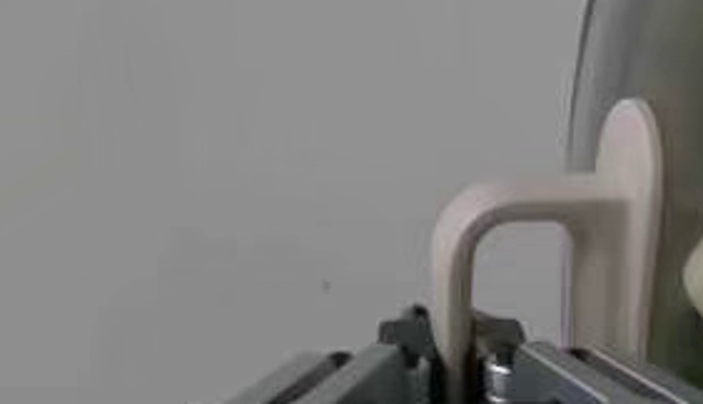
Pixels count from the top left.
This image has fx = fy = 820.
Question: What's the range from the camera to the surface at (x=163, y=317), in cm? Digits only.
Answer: 54.0

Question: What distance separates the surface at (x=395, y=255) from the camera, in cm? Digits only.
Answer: 53.1

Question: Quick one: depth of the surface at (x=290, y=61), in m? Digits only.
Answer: 0.509

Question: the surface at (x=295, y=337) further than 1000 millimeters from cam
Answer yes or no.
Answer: no

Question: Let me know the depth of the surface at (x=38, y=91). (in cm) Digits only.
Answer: 51.6

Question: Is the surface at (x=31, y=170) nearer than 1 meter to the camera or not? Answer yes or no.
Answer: yes

